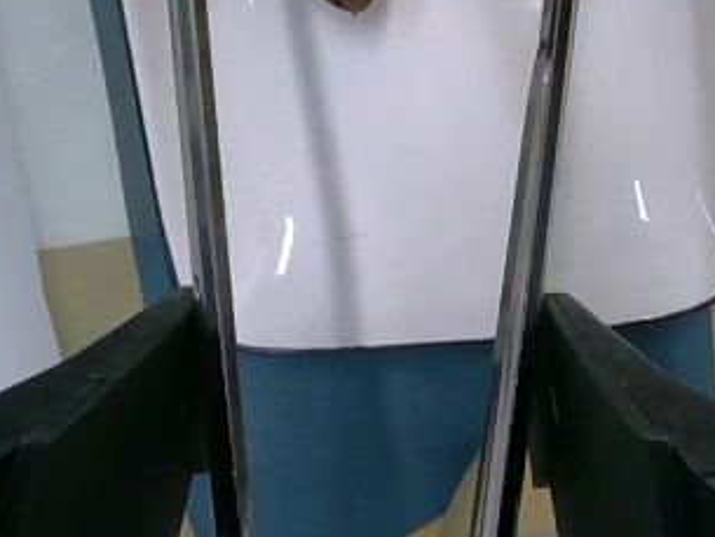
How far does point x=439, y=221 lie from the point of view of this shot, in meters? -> The camera is 0.243 meters from point x=439, y=221.
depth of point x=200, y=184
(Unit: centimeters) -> Point x=200, y=184 sits about 24.8 centimeters away.
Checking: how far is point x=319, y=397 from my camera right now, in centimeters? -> It's about 27.8 centimeters away.
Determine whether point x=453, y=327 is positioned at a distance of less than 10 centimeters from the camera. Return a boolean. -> False
